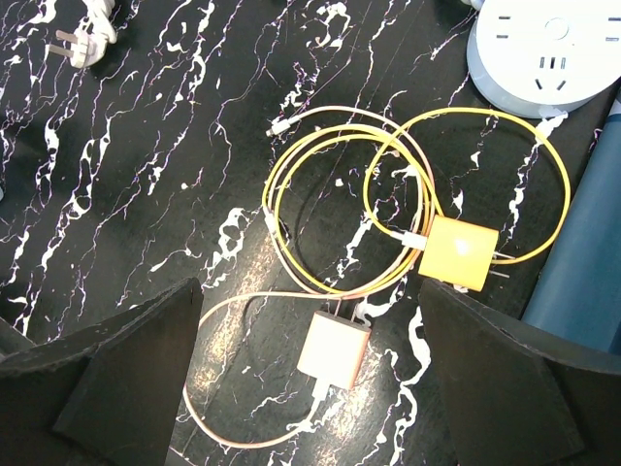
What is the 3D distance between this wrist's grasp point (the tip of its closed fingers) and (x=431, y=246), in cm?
13.1

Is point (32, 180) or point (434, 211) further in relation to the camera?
point (32, 180)

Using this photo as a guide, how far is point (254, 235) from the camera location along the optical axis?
31.2cm

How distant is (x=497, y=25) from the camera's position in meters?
0.252

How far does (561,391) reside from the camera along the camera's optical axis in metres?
0.064

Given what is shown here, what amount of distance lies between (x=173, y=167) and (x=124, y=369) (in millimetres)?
275

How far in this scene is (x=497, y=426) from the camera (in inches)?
3.40

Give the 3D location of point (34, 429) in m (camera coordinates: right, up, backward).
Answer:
(-0.045, -0.031, -0.061)

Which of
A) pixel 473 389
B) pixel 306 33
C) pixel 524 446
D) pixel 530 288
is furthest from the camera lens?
pixel 306 33

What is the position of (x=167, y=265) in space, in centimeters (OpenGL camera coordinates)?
(-12.7, -2.4, -32.7)

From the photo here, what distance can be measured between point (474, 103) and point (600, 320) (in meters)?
0.173

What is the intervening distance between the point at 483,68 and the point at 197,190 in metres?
0.240

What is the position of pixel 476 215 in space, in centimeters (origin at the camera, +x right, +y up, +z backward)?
(11.8, 1.6, -27.5)

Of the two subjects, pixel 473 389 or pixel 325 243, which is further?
pixel 325 243

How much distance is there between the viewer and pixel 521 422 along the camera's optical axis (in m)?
0.076

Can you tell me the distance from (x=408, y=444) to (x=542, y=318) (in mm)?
128

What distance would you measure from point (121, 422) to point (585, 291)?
0.897ft

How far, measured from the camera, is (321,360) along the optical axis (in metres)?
0.264

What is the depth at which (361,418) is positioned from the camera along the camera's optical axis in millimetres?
279

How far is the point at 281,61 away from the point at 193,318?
0.843 feet

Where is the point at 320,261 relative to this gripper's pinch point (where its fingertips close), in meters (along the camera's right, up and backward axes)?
(0.007, 0.000, -0.149)

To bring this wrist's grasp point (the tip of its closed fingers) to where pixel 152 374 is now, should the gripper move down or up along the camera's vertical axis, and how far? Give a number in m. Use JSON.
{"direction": "down", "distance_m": 0.018}

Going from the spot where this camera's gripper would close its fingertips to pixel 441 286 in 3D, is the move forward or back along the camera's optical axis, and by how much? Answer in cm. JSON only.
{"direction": "back", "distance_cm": 1.9}

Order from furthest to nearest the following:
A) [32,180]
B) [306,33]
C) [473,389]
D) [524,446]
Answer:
[32,180]
[306,33]
[473,389]
[524,446]

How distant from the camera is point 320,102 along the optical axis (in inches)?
12.23

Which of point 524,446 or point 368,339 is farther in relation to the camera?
point 368,339

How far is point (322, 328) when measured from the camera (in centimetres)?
26.6
